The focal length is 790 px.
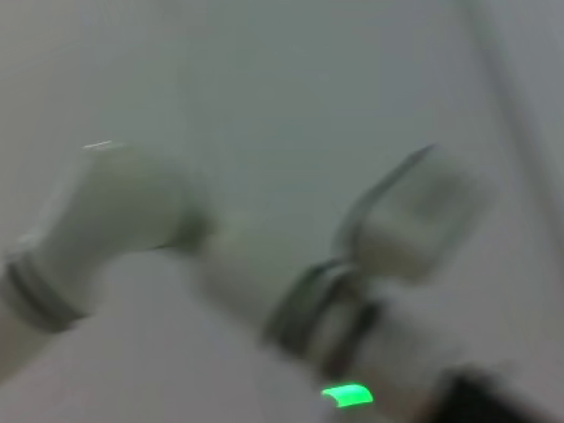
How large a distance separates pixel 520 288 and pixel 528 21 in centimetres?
28.1

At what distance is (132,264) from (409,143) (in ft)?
1.051

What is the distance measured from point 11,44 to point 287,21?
0.300 m

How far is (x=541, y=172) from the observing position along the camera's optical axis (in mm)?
848

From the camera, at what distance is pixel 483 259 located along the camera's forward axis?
0.836 meters

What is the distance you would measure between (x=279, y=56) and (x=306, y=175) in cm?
13.5

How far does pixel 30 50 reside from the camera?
838mm

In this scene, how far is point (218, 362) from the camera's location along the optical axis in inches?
31.42

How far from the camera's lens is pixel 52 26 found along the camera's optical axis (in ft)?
2.765

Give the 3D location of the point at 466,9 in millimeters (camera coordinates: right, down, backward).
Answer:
(203, -223, -869)

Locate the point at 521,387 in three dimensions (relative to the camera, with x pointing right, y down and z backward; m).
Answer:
(0.241, 0.176, -0.818)

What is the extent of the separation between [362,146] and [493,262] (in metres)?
0.181

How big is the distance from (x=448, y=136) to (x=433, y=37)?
0.111 meters

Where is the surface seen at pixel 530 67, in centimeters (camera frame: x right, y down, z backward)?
(26.6, -15.5, -85.2)

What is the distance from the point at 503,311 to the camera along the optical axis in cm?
82.9

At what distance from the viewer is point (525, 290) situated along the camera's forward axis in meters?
0.832

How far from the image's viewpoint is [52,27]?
0.842 meters

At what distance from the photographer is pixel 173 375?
792mm
